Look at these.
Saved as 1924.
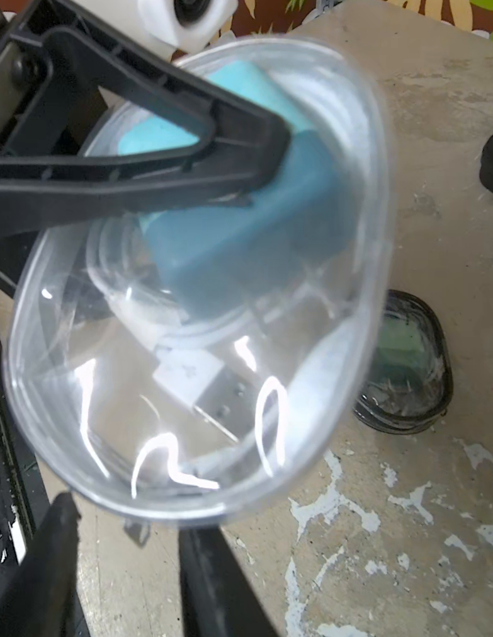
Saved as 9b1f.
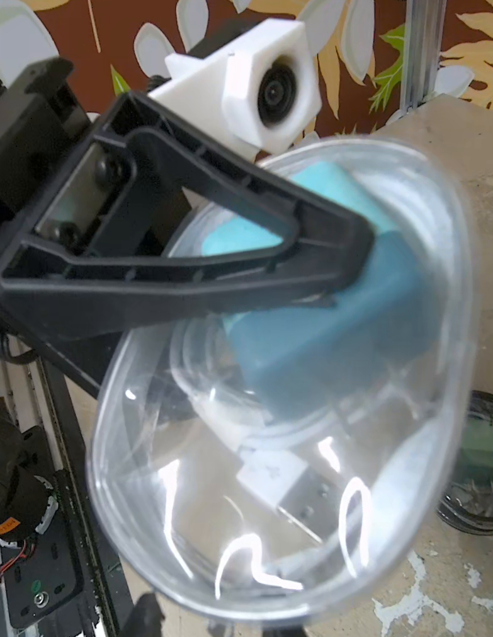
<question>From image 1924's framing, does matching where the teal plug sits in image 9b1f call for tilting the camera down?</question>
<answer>no</answer>
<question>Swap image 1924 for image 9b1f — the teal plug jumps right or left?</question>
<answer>right</answer>
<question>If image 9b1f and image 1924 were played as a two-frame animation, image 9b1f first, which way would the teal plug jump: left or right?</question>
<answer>left</answer>
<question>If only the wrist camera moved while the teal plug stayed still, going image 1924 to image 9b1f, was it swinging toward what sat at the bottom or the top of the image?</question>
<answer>the top</answer>
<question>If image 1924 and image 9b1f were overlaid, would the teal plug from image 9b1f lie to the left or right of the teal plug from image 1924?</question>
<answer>right</answer>
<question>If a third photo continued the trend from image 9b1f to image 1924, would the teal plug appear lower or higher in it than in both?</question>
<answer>higher</answer>
